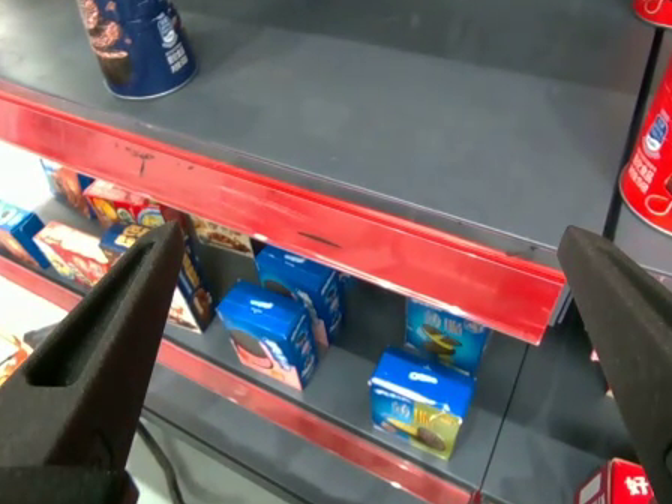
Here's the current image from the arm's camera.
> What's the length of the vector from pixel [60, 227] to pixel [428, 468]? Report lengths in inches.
23.8 in
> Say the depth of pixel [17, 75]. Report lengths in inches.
14.8 in
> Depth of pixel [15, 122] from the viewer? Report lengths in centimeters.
37.4 cm
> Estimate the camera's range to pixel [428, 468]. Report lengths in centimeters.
56.8 cm
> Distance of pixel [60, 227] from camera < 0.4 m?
Nope
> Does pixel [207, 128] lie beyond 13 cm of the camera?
Yep
